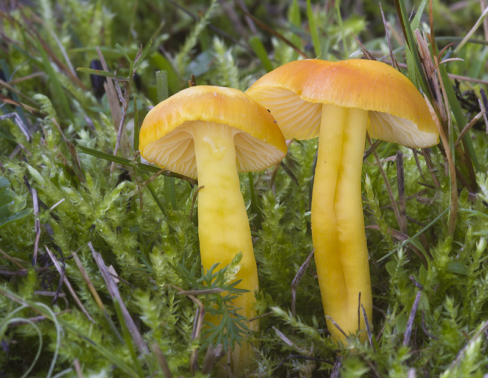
depth of the yellow mushroom @ (217, 163):
11.6 centimetres
the mushroom underside @ (310, 120) depth from viewpoint:
13.6 centimetres
depth margin the mushroom gills @ (185, 150) over the thin brown stick @ (451, 169):
2.1 centimetres
the mushroom cap @ (348, 92) z distance from camera:
10.3 centimetres
the pale yellow stipe @ (225, 221) observed depth:
11.6 centimetres
depth reading for the point at (473, 224):
12.2 centimetres
dist the yellow mushroom @ (217, 163) to the pale yellow stipe @ (225, 221):
1.2 centimetres
